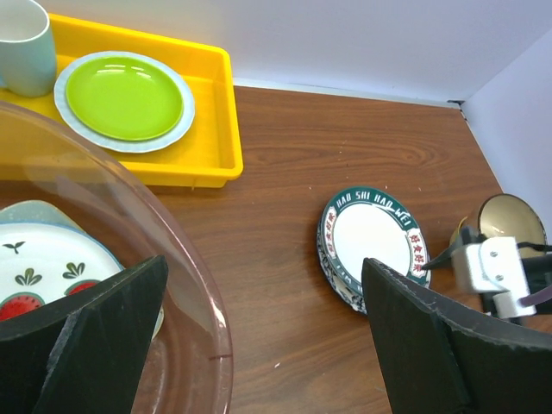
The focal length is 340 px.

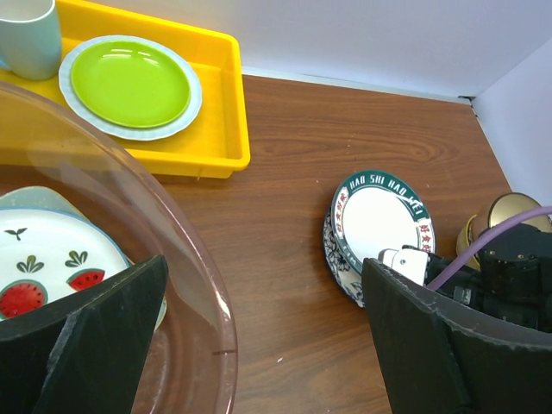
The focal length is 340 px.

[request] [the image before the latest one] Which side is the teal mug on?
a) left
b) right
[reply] a
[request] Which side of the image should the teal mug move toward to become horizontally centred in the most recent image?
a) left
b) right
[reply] b
